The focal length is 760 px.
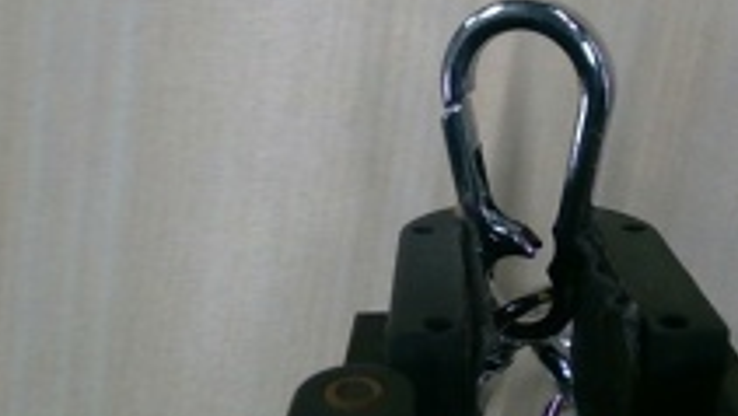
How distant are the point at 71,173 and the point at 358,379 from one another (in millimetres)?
85

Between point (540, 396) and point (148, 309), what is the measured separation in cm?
7.1

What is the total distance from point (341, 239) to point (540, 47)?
0.153 feet

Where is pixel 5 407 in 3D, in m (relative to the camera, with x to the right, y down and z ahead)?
(-0.066, 0.037, 0.148)

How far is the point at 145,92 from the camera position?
0.438 feet

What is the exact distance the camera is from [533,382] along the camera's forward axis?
0.117m

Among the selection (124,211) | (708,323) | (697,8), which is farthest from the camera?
(124,211)

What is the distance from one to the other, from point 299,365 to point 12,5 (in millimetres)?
78

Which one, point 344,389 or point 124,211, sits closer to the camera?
point 344,389

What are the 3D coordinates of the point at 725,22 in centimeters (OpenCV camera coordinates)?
(5.8, -3.0, 11.7)

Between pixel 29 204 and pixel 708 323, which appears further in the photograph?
pixel 29 204

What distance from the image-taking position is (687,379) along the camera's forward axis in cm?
7.0

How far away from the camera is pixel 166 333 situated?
141 mm

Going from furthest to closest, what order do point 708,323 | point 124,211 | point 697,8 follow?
point 124,211 > point 697,8 > point 708,323

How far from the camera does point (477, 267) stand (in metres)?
0.097

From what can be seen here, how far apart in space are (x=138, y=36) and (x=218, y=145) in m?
0.022

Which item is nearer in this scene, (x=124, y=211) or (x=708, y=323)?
(x=708, y=323)

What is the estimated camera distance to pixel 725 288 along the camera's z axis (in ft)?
0.406

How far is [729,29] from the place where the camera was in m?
0.117

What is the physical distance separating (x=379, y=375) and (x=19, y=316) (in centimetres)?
9.5

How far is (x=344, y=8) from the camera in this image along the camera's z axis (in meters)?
0.126

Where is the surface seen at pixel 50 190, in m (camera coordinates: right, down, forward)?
(-0.055, -0.003, 0.139)

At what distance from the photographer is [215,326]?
0.139 meters
